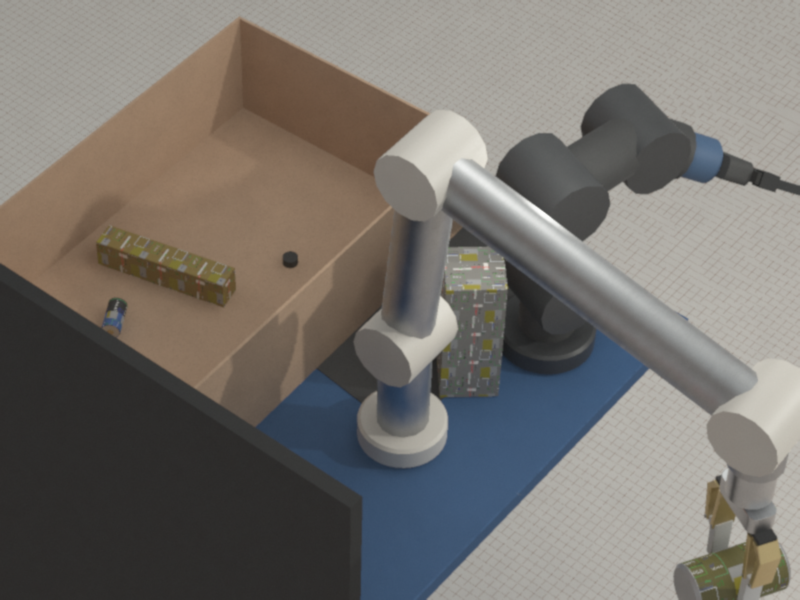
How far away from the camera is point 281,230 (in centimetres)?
303.8

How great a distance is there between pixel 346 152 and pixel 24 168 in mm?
1277

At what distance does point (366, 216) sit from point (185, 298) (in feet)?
0.95

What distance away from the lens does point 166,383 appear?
242.0cm

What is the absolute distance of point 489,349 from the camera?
277.6 centimetres

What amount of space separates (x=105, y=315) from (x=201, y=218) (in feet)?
0.77

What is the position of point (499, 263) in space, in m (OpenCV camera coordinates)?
(0.124, -0.045, 2.726)

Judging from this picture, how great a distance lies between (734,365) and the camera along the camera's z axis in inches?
91.64

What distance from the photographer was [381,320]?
2.62 metres

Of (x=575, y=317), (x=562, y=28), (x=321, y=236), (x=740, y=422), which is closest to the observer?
(x=740, y=422)

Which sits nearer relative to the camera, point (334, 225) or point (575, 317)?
point (575, 317)

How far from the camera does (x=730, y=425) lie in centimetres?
230.6

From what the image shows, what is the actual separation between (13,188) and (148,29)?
1.724 feet

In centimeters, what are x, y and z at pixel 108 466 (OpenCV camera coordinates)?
(-34.8, 19.9, 262.2)

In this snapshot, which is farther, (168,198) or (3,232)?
(168,198)

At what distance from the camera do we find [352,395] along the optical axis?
2.84 meters

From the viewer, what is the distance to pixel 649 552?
3.63 meters
